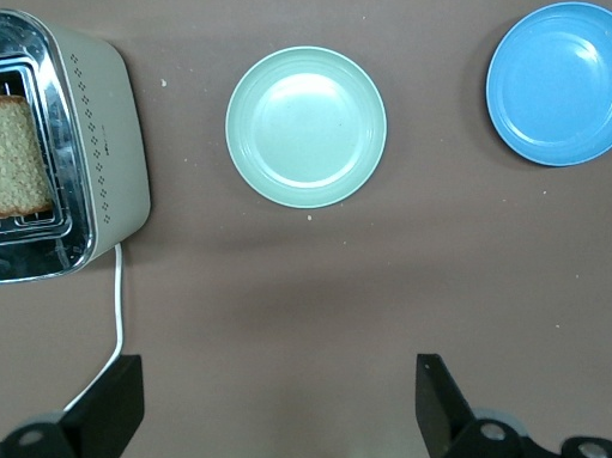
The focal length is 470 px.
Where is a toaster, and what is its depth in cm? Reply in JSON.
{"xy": [104, 153], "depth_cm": 47.3}
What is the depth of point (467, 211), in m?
0.62
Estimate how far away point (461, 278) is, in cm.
63.1
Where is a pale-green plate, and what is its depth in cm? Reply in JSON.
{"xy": [304, 126], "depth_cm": 59.1}
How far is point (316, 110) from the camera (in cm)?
58.8
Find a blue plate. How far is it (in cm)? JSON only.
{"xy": [567, 81], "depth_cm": 57.9}
